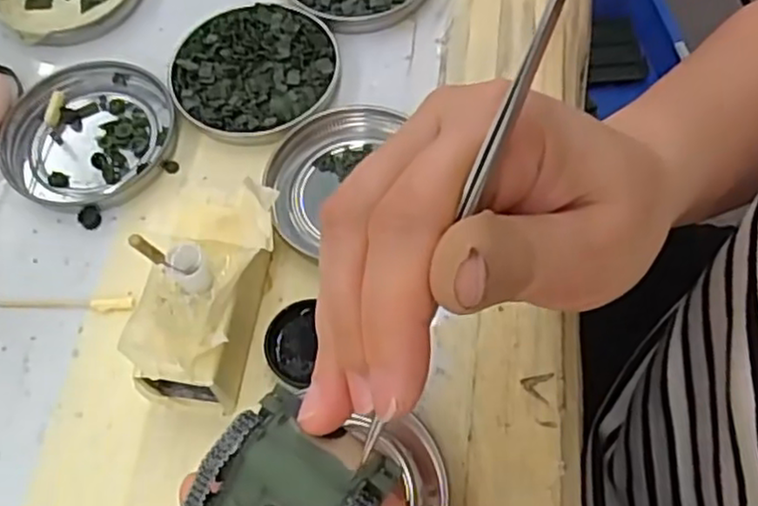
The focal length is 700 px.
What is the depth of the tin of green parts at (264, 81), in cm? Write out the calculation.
Endpoints: (170, 72), (339, 72)
Physical size ≈ 8.0 cm
Size in the image = 339 - 170 = 169 px
Distance from the camera = focal length × physical size / size in the image = 700 × 8.0 / 169 = 33.1 cm
